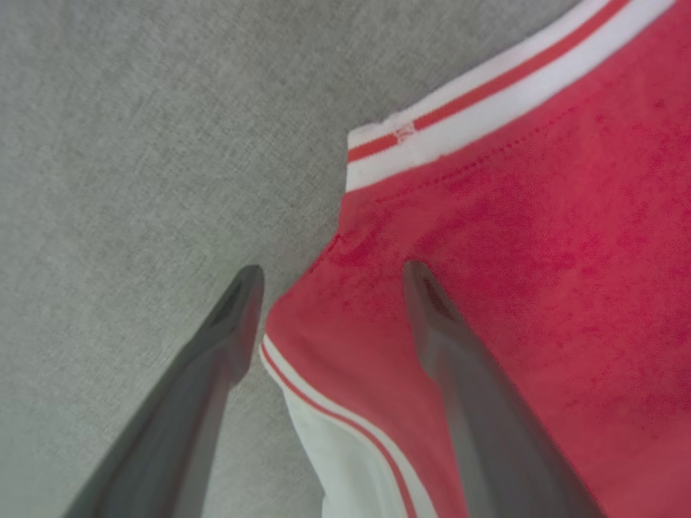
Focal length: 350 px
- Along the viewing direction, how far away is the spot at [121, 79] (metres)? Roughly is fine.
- 0.12 metres
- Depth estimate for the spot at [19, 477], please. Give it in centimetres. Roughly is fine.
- 23 centimetres
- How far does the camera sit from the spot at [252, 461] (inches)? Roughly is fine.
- 6 inches
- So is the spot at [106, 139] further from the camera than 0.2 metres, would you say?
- nope
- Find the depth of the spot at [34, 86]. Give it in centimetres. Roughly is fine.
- 13 centimetres
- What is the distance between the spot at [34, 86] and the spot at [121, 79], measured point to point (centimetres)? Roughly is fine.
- 4 centimetres
